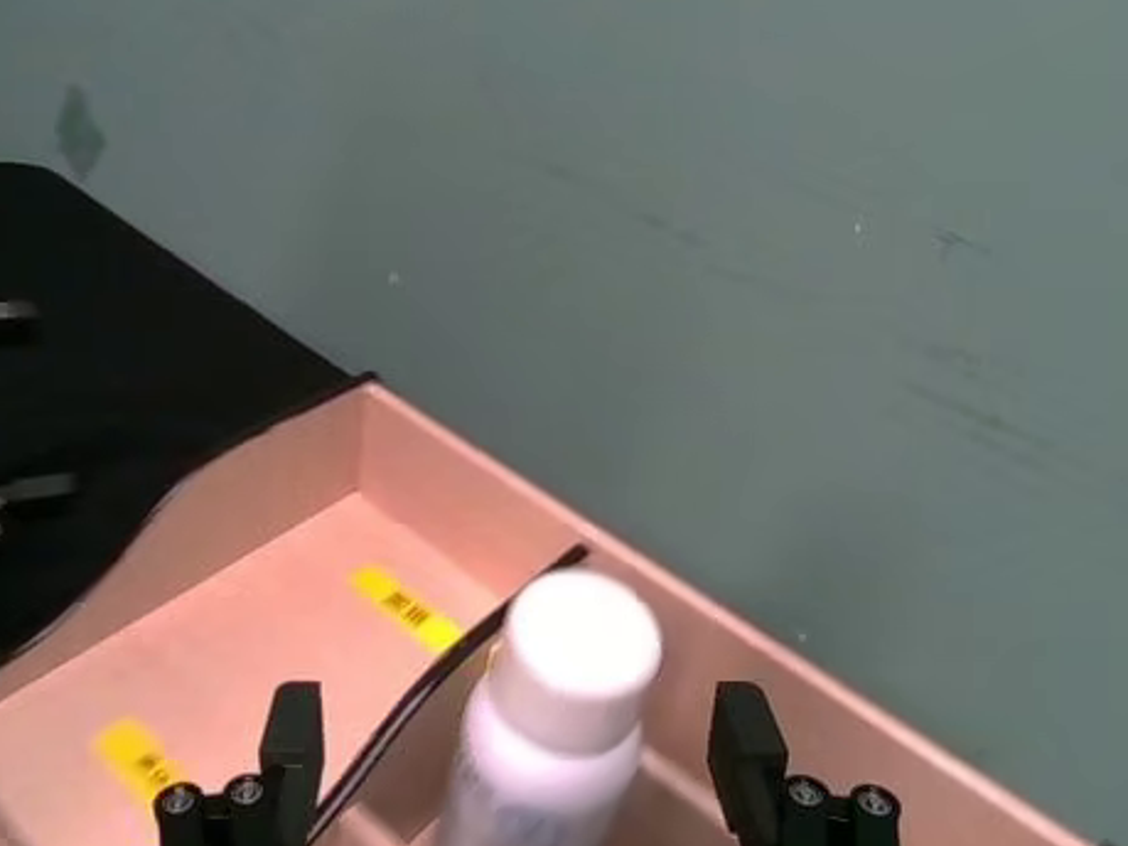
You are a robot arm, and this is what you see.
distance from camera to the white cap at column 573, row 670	0.207 meters
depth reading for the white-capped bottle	0.210 meters
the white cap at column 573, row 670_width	0.032 meters
